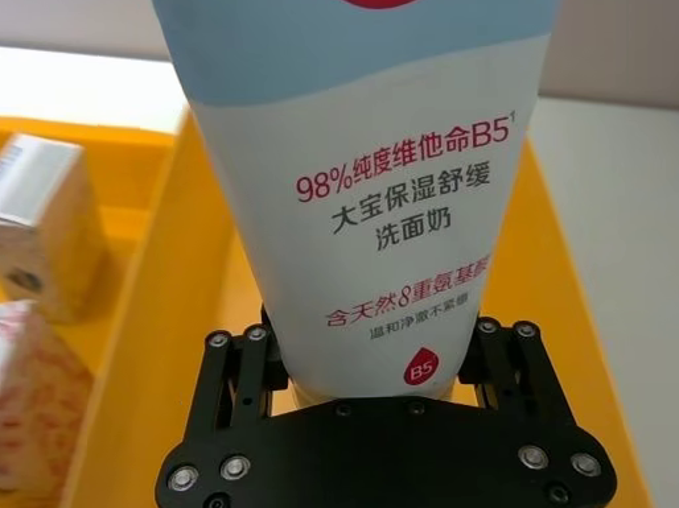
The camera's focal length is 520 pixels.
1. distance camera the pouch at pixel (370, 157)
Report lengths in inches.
about 3.2 inches
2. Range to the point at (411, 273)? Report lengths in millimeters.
about 101 millimeters
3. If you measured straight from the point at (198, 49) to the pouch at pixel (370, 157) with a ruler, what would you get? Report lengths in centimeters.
about 3.0 centimeters
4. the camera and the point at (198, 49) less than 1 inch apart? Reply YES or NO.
NO
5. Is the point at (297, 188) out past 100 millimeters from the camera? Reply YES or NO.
NO
